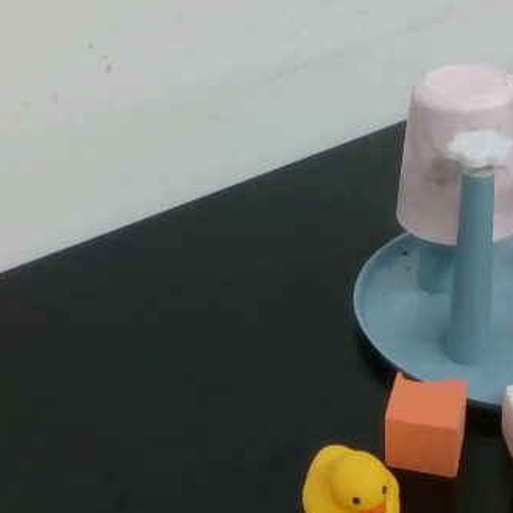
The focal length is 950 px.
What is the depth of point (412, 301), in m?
0.560
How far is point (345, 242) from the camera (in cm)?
64.0
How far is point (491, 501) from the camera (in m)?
0.446
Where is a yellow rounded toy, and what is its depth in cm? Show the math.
Position in the image: (350, 490)
Edges: (304, 483), (400, 511)
Apparent size = √((400 − 304)² + (511 − 483)²) = 100 px
True size ≈ 4.5 cm
Distance from the camera = focal length × true size ÷ apparent size = 950 × 4.5 ÷ 100 = 42.8 cm
